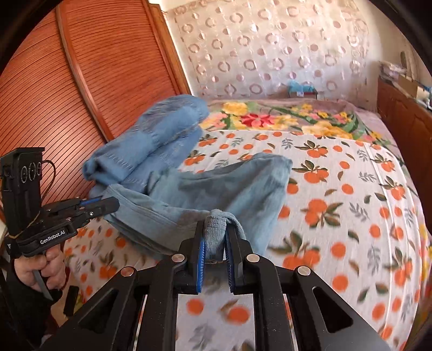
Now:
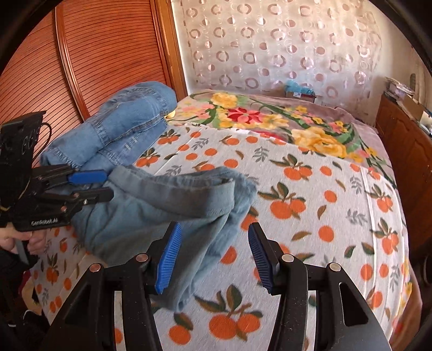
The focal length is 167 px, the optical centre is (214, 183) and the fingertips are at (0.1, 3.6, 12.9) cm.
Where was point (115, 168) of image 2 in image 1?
[167, 168]
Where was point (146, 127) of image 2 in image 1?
[188, 132]
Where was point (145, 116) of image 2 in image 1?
[187, 122]
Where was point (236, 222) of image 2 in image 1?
[283, 187]
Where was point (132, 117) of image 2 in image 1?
[177, 123]
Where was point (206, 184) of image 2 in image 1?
[257, 164]
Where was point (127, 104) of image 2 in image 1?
[170, 113]
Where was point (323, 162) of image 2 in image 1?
[334, 143]
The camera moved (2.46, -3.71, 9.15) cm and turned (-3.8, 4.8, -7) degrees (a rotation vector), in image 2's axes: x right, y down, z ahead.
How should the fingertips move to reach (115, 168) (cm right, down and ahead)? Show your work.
In image 1: (167, 168)
Lens distortion: too large to triangulate
Depth ~ 22.2 cm
Right of the camera ~ -15.3 cm
Down from the camera ~ -2.3 cm
Offset = (right, down, depth) - fingertips = (-15.3, -2.3, 22.2) - (0.1, 3.6, 12.9) = (-15.4, -5.9, 9.3) cm
Between the fingers? no
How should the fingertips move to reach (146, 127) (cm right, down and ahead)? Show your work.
In image 1: (188, 132)
Lens distortion: too large to triangulate
Depth ~ 27.5 cm
Right of the camera ~ -12.6 cm
Down from the camera ~ -10.3 cm
Offset = (right, down, depth) - fingertips = (-12.6, -10.3, 27.5) - (0.1, 3.6, 12.9) = (-12.7, -13.9, 14.6) cm
Between the fingers? no
